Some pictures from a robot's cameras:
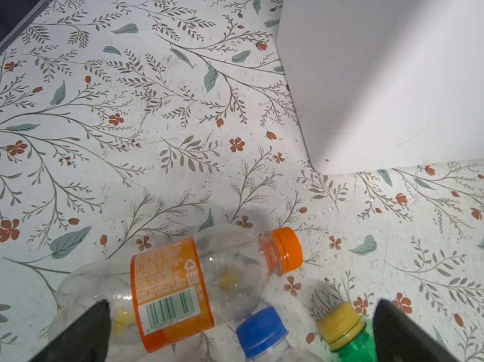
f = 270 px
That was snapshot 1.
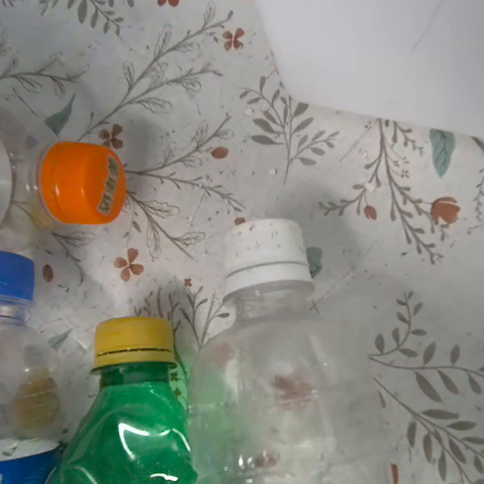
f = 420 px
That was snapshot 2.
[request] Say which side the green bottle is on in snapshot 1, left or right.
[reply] Right
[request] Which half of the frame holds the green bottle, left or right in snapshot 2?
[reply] Left
